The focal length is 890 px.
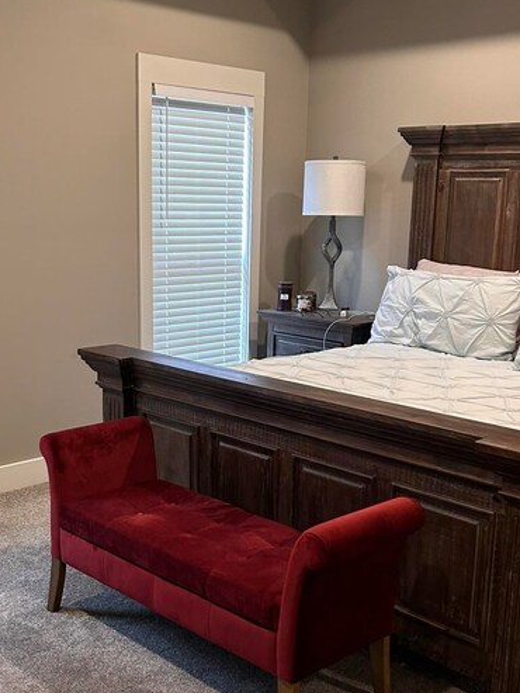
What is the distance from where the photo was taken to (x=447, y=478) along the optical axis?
252 centimetres

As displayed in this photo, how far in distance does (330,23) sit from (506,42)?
1.18m

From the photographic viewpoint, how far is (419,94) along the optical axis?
5067 millimetres

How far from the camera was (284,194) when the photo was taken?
5.57 meters

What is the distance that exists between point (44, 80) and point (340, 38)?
6.45ft

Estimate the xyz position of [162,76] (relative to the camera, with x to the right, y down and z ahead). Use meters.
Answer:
(-0.52, -1.42, 4.74)

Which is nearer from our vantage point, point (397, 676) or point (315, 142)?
point (397, 676)

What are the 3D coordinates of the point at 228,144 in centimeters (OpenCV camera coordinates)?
(-19, -116, 518)

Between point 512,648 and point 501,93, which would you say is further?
point 501,93

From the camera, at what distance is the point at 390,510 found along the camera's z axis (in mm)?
2358

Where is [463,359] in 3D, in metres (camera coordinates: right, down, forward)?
(0.93, 0.06, 4.14)

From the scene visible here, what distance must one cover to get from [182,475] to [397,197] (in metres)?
2.53

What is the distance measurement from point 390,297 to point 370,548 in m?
2.39

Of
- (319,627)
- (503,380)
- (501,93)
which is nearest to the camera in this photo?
(319,627)

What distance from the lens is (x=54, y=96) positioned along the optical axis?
14.2 feet

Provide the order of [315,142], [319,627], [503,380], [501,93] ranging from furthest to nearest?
[315,142], [501,93], [503,380], [319,627]

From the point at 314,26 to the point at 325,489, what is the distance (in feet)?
11.8

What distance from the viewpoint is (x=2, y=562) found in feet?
11.5

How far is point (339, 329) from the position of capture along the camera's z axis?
4885mm

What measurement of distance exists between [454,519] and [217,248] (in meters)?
2.99

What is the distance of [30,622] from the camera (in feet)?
9.97

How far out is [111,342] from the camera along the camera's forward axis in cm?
472

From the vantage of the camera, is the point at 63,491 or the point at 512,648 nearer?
the point at 512,648
